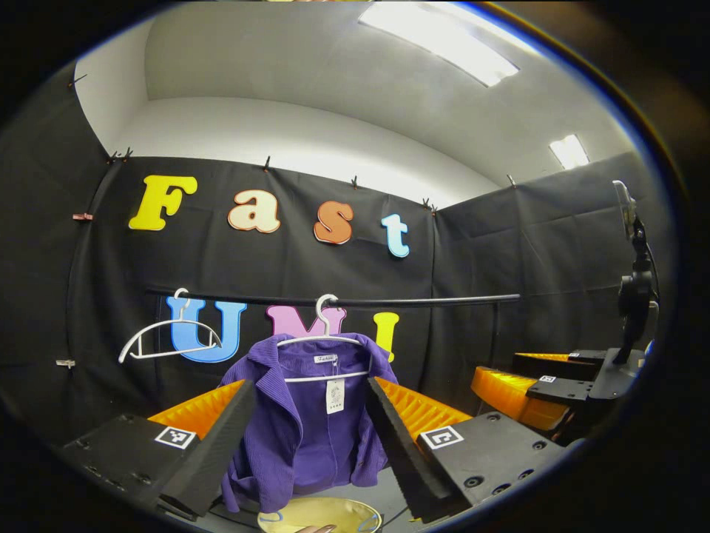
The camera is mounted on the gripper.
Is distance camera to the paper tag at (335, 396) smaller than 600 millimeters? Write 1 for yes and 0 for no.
1

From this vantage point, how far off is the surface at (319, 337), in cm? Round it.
42 centimeters

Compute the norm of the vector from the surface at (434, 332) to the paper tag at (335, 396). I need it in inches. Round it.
34 inches

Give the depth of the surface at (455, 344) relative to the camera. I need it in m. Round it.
1.06 meters

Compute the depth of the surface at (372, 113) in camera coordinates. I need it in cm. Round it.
196 centimeters

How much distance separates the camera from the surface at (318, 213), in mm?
1107 millimeters

